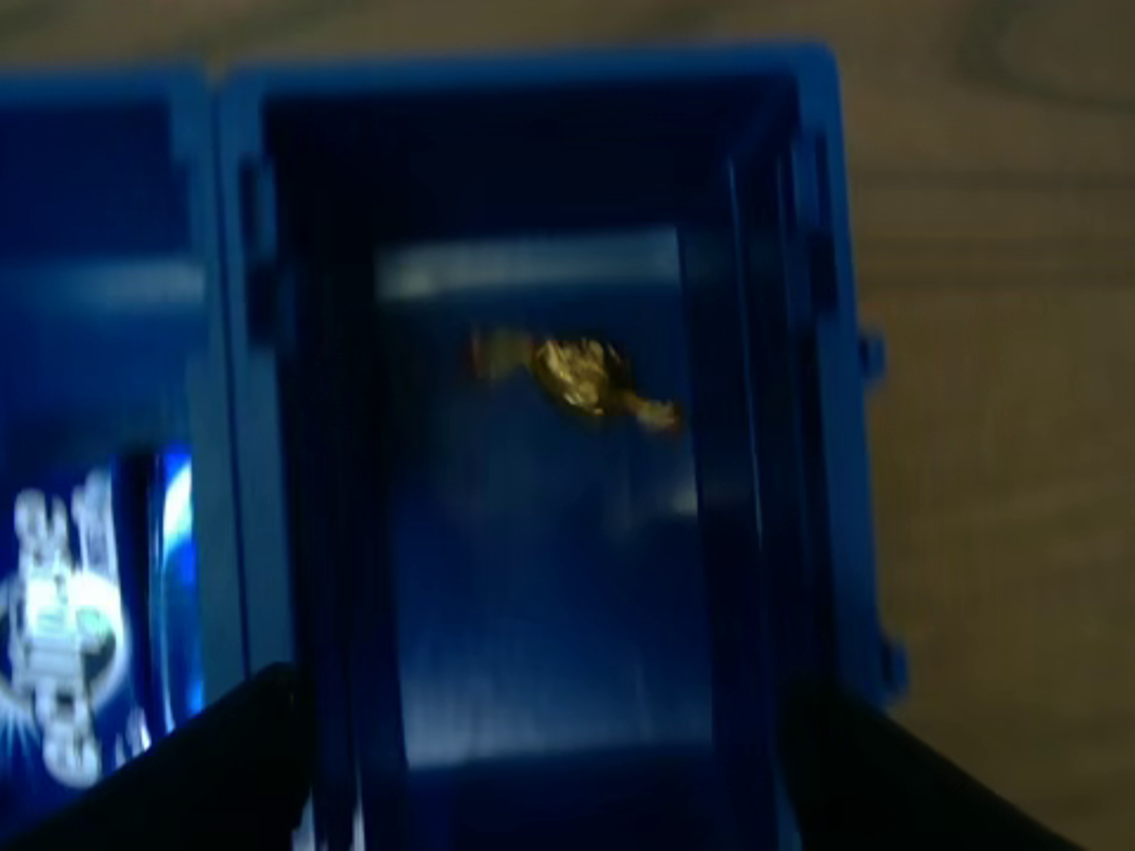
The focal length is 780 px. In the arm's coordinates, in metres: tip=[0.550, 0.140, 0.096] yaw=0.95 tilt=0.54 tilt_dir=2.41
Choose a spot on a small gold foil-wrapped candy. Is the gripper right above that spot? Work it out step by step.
Small gold foil-wrapped candy: at (573, 374)
Going straight down, the gripper lands at: (532, 569)
Offset right in the image ≈ 0.009 m
Offset up in the image ≈ 0.049 m
Image right, in the arm's axes = (cos(yaw), sin(yaw)) = (cos(0.95), sin(0.95)) = (0.582, 0.813)
Image up, in the arm's axes = (-sin(yaw), cos(yaw)) = (-0.813, 0.582)
Move = offset right × image right + offset up × image up = 0.009 × (0.582, 0.813) + 0.049 × (-0.813, 0.582) = (-0.035, 0.036) m
Target = tip + move = (0.550, 0.140) + (-0.035, 0.036) = (0.515, 0.176) m
Length of the move = √((-0.035)² + 0.036²) = 0.050 m
Lined up (within 0.02 m)? 0.050 ≥ 0.02, so no
